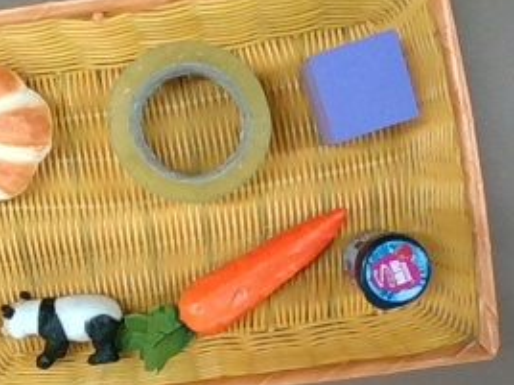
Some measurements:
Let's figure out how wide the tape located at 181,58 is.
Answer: 11.0 cm
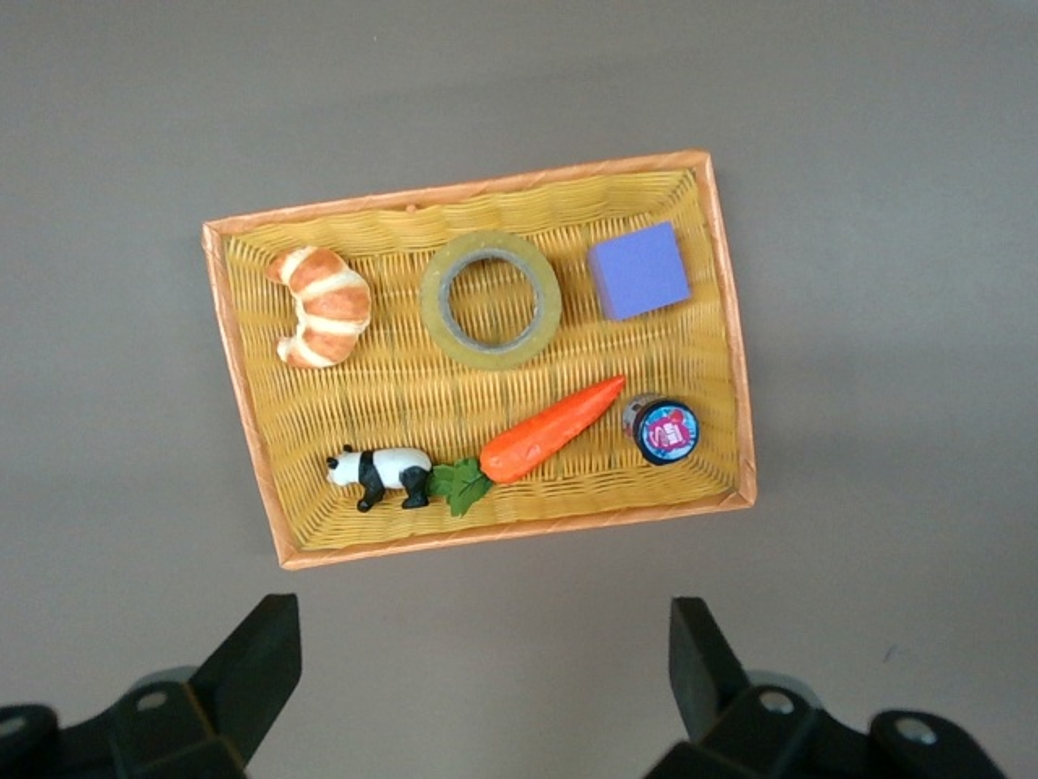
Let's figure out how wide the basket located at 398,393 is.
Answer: 28.1 cm
